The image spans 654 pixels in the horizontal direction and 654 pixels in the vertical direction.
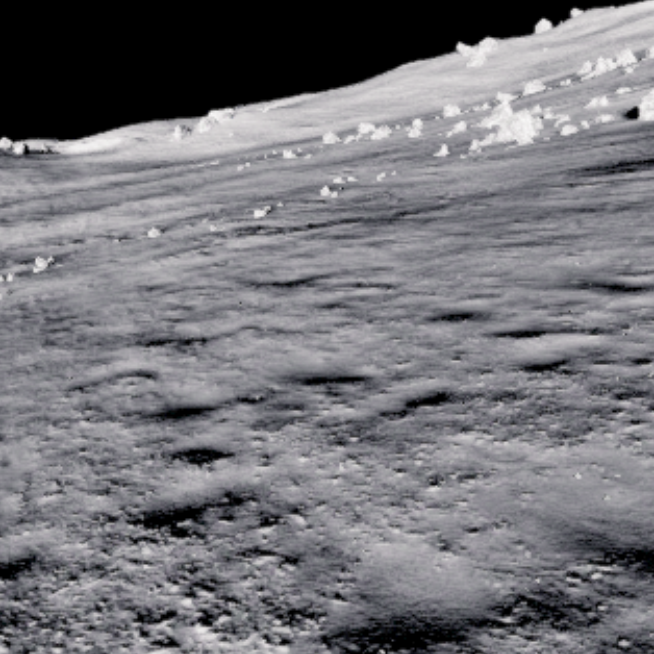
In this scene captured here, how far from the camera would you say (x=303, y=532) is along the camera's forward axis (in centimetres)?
533

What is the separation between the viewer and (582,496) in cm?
538

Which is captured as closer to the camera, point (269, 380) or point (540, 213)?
point (269, 380)

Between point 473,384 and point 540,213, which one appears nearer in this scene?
point 473,384

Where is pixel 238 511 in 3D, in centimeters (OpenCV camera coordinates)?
(-77, 145, 570)

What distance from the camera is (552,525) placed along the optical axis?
5108mm

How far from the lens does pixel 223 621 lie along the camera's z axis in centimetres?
453

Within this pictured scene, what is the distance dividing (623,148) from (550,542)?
21456mm

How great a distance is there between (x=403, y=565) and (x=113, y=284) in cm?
1321

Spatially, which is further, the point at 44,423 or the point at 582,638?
the point at 44,423

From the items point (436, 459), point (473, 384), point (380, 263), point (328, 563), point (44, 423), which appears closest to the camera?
point (328, 563)

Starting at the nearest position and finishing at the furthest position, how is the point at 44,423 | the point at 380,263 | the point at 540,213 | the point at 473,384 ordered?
the point at 473,384 → the point at 44,423 → the point at 380,263 → the point at 540,213

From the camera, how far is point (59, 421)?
8060 mm

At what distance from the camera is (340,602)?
4.59m

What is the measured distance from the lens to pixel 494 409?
269 inches

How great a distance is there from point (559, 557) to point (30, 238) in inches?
1163

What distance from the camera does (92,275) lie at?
1820 centimetres

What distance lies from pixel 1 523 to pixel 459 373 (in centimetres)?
481

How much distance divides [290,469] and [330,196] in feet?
64.3

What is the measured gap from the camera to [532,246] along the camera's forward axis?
12.6 metres

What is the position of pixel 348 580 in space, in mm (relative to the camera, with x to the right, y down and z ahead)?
(74, 1586, 4787)

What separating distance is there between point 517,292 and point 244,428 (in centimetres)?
486

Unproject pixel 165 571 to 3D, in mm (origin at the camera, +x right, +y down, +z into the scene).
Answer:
(-1211, 1731, 5057)
